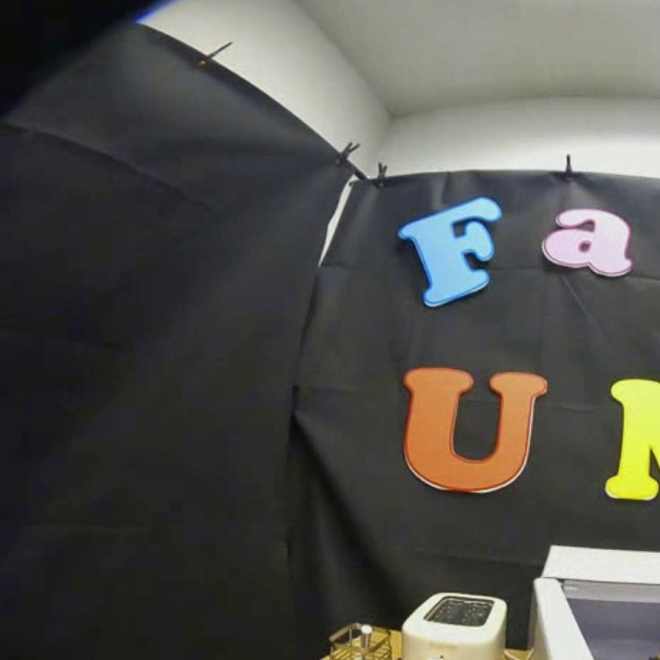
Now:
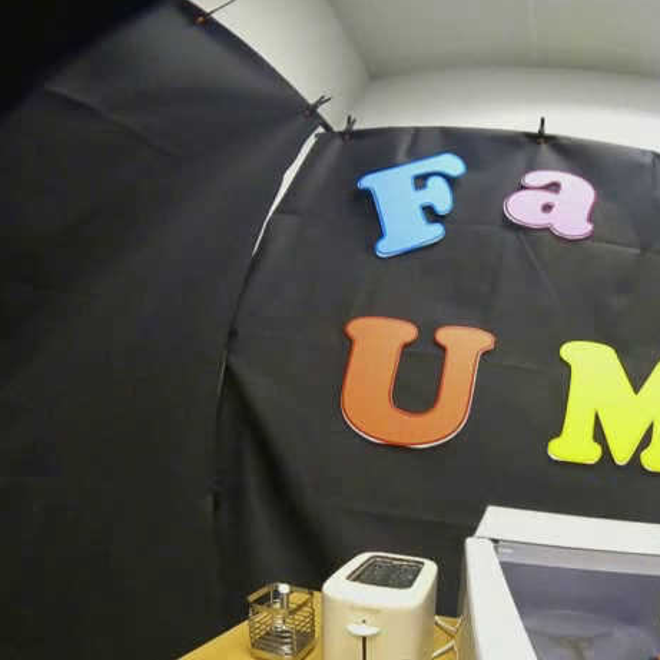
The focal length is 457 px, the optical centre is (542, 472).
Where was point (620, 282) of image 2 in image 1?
out of view
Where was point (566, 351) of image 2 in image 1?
[617, 390]
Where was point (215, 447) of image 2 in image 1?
[284, 496]
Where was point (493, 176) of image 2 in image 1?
[528, 219]
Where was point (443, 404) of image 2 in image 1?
[502, 449]
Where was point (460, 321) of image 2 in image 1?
[512, 367]
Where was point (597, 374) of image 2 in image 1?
[649, 410]
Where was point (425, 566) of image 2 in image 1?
[495, 604]
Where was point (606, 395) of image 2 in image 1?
[659, 431]
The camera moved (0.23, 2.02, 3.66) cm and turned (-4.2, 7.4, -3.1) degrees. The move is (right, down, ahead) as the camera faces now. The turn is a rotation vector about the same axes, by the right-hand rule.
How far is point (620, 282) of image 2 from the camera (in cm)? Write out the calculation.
Match in image 1: out of view, so can't triangulate
Depth by eye: about 93.1 cm
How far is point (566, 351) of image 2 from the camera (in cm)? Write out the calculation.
Match in image 1: (617, 390)
Lens distortion: too large to triangulate
Depth by eye: about 91.2 cm
